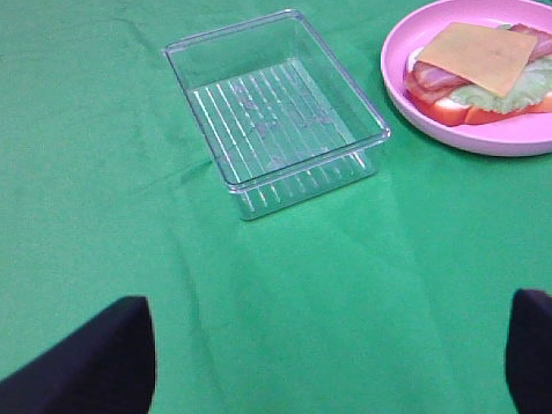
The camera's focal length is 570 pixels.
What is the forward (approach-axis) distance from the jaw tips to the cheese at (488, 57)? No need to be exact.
407 mm
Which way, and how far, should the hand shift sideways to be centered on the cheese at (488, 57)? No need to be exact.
146 mm to the right
